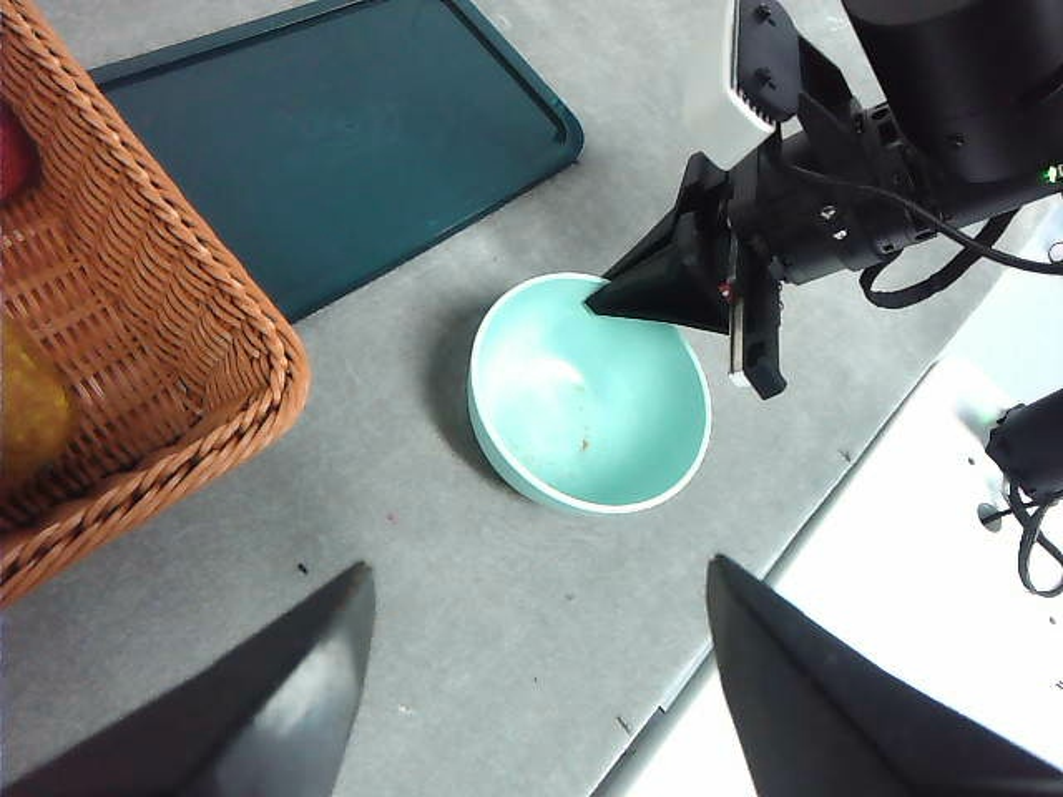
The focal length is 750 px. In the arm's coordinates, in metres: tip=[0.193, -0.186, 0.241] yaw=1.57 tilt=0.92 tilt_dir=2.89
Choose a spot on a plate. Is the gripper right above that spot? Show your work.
Plate: at (316, 150)
Where the gripper would land: (379, 735)
Offset right in the picture ~ -0.065 m
Offset up in the picture ~ 0.286 m
Picture right, in the arm's axes = (cos(yaw), sin(yaw)) = (cos(1.57), sin(1.57)) = (0.001, 1.000)
Picture up, in the arm's axes = (-sin(yaw), cos(yaw)) = (-1.000, 0.001)
Move = offset right * picture right + offset up * picture up = -0.065 * (0.001, 1.000) + 0.286 * (-1.000, 0.001) = (-0.286, -0.065) m
Goal = tip + move = (0.193, -0.186) + (-0.286, -0.065) = (-0.093, -0.251) m
Length of the move = sqrt((-0.286)**2 + (-0.065)**2) = 0.293 m
Lined up (within 0.02 m)? 0.293 >= 0.02, so no
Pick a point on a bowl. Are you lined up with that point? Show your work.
Bowl: at (583, 400)
Where the gripper would land: (379, 735)
Offset right in the picture ~ 0.092 m
Offset up in the picture ~ 0.167 m
Picture right, in the arm's axes = (cos(yaw), sin(yaw)) = (cos(1.57), sin(1.57)) = (0.001, 1.000)
Picture up, in the arm's axes = (-sin(yaw), cos(yaw)) = (-1.000, 0.001)
Move = offset right * picture right + offset up * picture up = 0.092 * (0.001, 1.000) + 0.167 * (-1.000, 0.001) = (-0.167, 0.092) m
Goal = tip + move = (0.193, -0.186) + (-0.167, 0.092) = (0.026, -0.094) m
Length of the move = sqrt((-0.167)**2 + 0.092**2) = 0.191 m
Lined up (within 0.02 m)? 0.191 >= 0.02, so no
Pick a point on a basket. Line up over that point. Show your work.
Basket: at (133, 334)
Where the gripper would land: (379, 735)
Offset right in the picture ~ -0.123 m
Offset up in the picture ~ 0.153 m
Picture right, in the arm's axes = (cos(yaw), sin(yaw)) = (cos(1.57), sin(1.57)) = (0.001, 1.000)
Picture up, in the arm's axes = (-sin(yaw), cos(yaw)) = (-1.000, 0.001)
Move = offset right * picture right + offset up * picture up = -0.123 * (0.001, 1.000) + 0.153 * (-1.000, 0.001) = (-0.153, -0.123) m
Goal = tip + move = (0.193, -0.186) + (-0.153, -0.123) = (0.040, -0.309) m
Length of the move = sqrt((-0.153)**2 + (-0.123)**2) = 0.196 m
Already lined up (within 0.02 m)? 0.196 >= 0.02, so no
